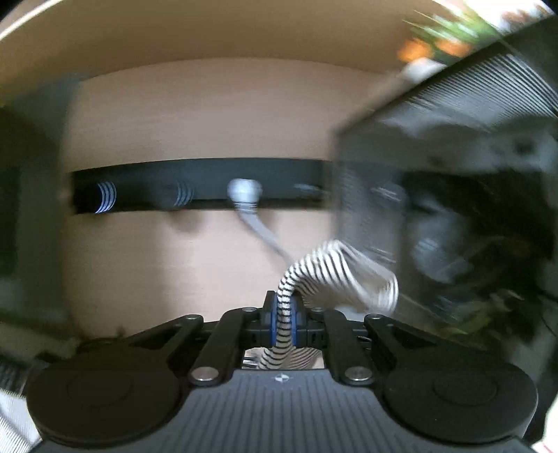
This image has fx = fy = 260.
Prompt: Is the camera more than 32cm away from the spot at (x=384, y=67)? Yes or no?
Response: Yes.

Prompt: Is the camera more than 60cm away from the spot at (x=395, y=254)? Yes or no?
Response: No.

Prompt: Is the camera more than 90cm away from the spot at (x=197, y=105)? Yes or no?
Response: No.

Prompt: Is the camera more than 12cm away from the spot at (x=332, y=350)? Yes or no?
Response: No.

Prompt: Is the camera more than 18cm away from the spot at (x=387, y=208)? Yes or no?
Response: Yes.

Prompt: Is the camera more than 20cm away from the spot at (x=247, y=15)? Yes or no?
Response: Yes.

